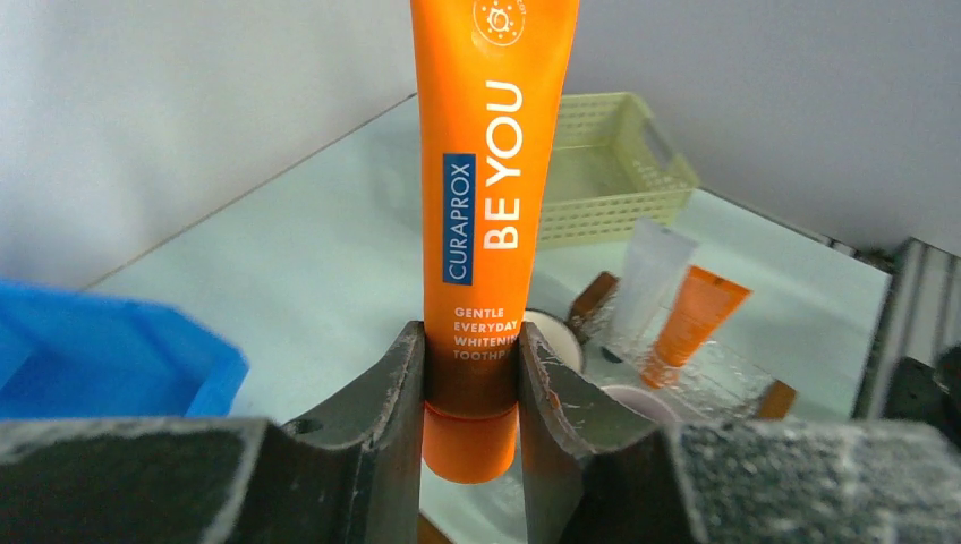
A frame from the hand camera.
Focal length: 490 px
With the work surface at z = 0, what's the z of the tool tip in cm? 30.7 cm
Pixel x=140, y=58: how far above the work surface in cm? 18.9 cm
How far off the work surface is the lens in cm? 43.4 cm
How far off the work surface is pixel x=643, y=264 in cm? 14.7 cm
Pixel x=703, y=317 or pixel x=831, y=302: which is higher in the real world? Pixel x=703, y=317
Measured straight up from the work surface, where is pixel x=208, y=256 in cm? 0.0 cm
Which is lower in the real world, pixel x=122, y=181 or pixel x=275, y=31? Pixel x=122, y=181
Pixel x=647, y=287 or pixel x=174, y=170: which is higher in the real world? Pixel x=647, y=287
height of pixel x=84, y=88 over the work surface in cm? 18.1 cm
